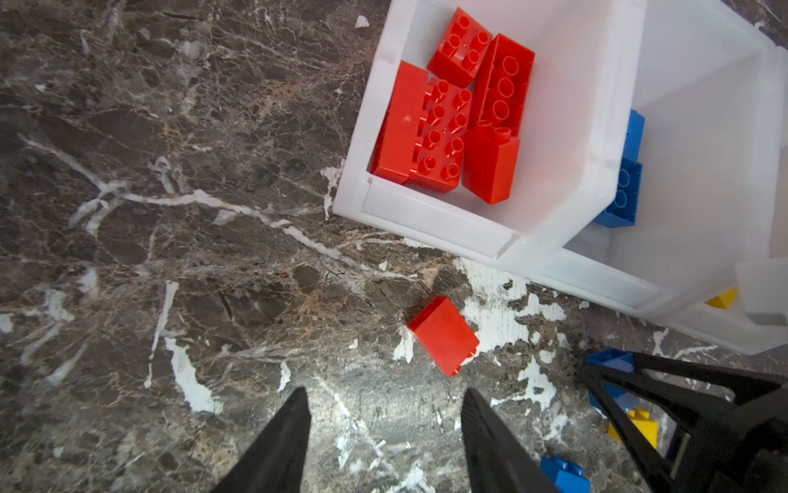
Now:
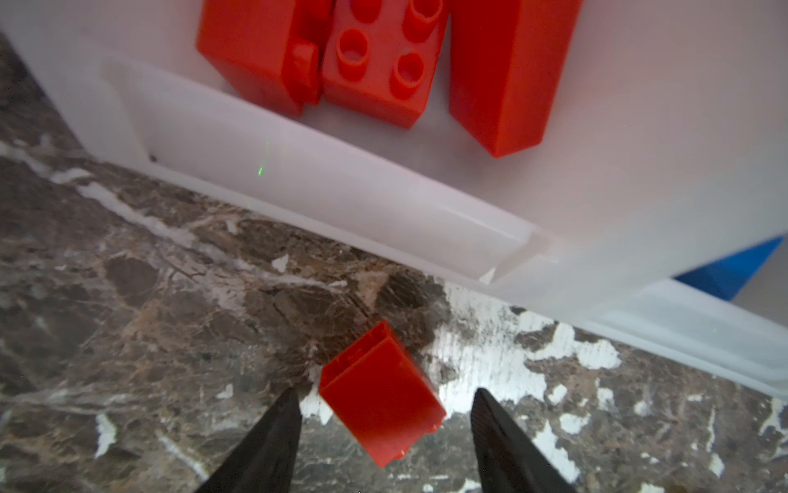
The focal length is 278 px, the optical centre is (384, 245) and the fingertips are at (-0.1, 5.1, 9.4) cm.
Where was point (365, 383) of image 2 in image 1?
[437, 325]
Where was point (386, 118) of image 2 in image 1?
[438, 190]
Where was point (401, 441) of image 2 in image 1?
[457, 361]
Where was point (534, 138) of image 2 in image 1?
[506, 196]
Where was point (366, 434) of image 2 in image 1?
[438, 357]
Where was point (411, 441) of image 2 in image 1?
[462, 362]
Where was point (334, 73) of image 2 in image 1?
[417, 172]
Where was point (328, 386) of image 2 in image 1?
[419, 328]
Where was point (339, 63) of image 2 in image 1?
[420, 168]
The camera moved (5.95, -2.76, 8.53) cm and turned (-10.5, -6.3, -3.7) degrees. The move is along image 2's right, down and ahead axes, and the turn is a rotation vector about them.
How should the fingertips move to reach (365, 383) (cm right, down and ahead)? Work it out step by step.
In image 1: (437, 325)
Lens distortion: small
Without the rotation = (437, 325) rotated by (10.5, 6.3, 3.7) degrees = (463, 278)
Disparity in y = 278 - 383 = -105 px
Pixels from centre = 278 - 245 = 33 px
Depth = (focal length * move down - pixels from centre * move ahead) / disparity = (278 * (-2.76) - 33 * 8.53) / (-105) = (-767.28 - 281.49) / (-105) = -1048.77 / (-105) = 10.0 cm
Right of the camera ≈ -0.7 cm
Down from the camera ≈ 4.6 cm
From the fingertips = (right, down, depth) - fingertips = (-0.7, 4.6, 10.0) - (-0.1, 5.1, 9.4) = (-0.6, -0.5, 0.6) cm
Between the fingers? maybe
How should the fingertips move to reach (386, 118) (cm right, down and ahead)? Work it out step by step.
In image 1: (438, 190)
Lens distortion: small
Without the rotation = (438, 190) rotated by (10.5, 6.3, 3.7) degrees = (480, 137)
Disparity in x = 480 - 386 = 94 px
Pixels from centre = 480 - 384 = 96 px
Depth = (focal length * move right - pixels from centre * move ahead) / disparity = (278 * 5.95 - 96 * 8.53) / 94 = (1654.1 - 818.88) / 94 = 835.22 / 94 = 8.9 cm
Right of the camera ≈ 0.1 cm
Down from the camera ≈ -3.8 cm
From the fingertips = (right, down, depth) - fingertips = (0.1, -3.8, 8.9) - (-0.1, 5.1, 9.4) = (0.2, -8.9, -0.5) cm
Between the fingers? no
